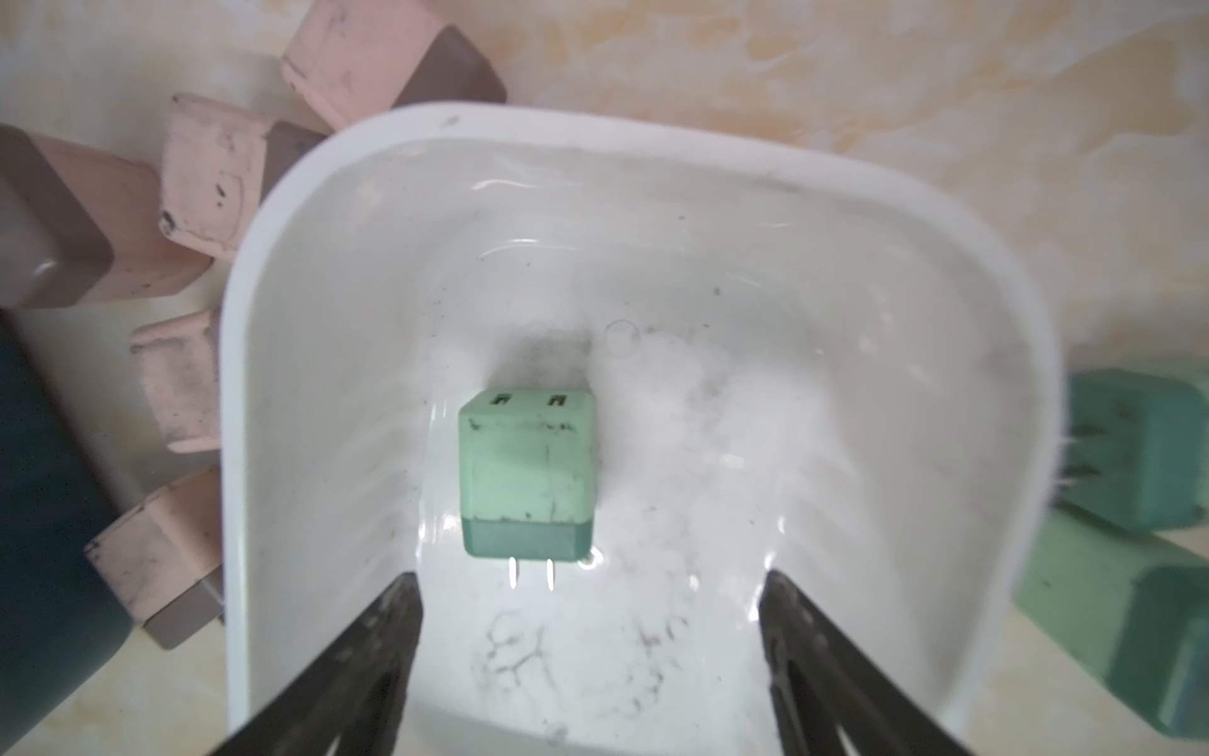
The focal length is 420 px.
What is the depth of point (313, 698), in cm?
6.3
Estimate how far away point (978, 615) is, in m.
0.09
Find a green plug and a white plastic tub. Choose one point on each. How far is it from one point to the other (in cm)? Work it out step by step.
Green plug: at (526, 431), depth ≈ 12.1 cm
White plastic tub: at (800, 326), depth ≈ 14.0 cm
Gap in the image plane ≈ 9.2 cm
Depth gap = 14.0 - 12.1 = 1.9 cm
Distance = √(gap in the image plane² + depth gap²) = √(9.2² + 1.9²) = 9.4 cm
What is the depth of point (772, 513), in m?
0.15
